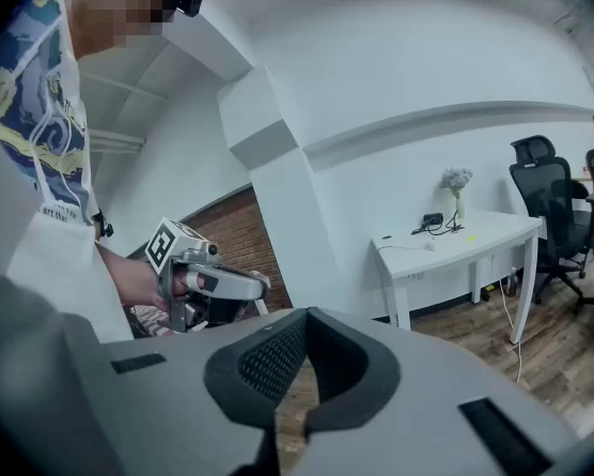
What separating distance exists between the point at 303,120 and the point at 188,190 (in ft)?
4.170

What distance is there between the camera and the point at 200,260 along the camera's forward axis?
232mm

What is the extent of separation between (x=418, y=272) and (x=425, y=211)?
0.705m

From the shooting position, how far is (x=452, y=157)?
2.532 feet

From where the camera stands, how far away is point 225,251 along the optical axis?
1568 mm

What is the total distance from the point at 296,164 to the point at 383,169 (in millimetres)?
602

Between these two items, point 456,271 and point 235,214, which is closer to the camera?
point 456,271

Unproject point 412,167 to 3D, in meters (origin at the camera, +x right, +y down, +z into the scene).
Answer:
(0.800, -0.486, 0.895)

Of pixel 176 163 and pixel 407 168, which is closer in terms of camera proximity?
pixel 407 168

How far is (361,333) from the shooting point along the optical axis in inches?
2.61

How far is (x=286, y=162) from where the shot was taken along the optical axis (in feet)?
3.246

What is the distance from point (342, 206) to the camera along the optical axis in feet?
3.662

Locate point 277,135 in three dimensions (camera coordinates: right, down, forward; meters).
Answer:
(-0.130, -0.621, 0.875)

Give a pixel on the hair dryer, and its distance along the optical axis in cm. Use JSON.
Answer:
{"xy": [432, 220], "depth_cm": 83.6}

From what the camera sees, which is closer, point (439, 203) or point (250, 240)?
point (439, 203)

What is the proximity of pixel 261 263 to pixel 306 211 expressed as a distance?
71.4 centimetres

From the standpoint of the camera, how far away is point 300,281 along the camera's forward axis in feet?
3.700

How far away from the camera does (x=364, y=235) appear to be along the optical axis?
3.617 ft
